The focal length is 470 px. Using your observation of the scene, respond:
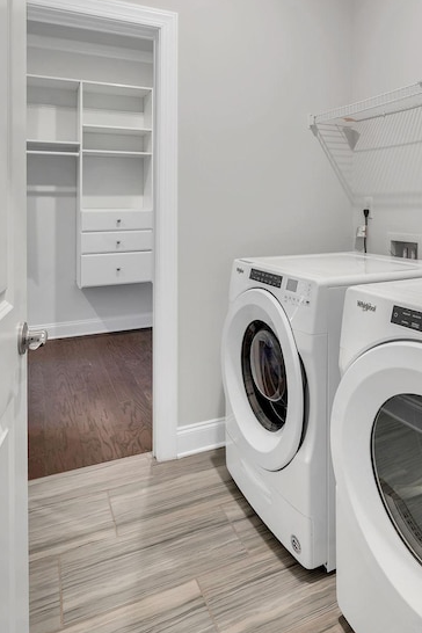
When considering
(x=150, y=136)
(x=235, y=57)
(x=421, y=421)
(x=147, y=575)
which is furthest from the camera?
(x=150, y=136)

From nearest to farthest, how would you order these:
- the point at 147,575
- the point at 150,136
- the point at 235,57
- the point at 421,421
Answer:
1. the point at 421,421
2. the point at 147,575
3. the point at 235,57
4. the point at 150,136

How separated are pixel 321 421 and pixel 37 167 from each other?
3505 mm

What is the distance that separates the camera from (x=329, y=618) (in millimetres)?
1454

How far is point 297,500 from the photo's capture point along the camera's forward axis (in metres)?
1.54

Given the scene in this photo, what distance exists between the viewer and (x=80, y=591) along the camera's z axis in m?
1.63

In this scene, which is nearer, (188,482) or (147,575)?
(147,575)

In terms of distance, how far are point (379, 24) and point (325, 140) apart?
24.3 inches

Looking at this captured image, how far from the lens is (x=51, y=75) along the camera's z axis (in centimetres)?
372

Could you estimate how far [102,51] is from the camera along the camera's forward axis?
3.79 m

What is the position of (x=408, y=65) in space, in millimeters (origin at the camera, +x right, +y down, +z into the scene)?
(886, -1127, 1874)

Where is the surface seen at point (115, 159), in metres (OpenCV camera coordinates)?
(-0.85, -1.43, 4.16)

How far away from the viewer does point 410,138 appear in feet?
6.31

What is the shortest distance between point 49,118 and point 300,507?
363 centimetres

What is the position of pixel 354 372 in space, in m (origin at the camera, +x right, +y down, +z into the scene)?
(0.35, 0.13, 1.15)

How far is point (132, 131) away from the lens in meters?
3.89

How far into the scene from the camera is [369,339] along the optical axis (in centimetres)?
112

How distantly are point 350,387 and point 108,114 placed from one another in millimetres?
3693

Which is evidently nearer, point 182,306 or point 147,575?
point 147,575

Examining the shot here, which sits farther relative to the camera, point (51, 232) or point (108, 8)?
point (51, 232)

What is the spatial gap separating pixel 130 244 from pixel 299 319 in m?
2.85

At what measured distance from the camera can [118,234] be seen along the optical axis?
4.01 m

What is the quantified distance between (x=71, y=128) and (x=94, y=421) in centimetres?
253
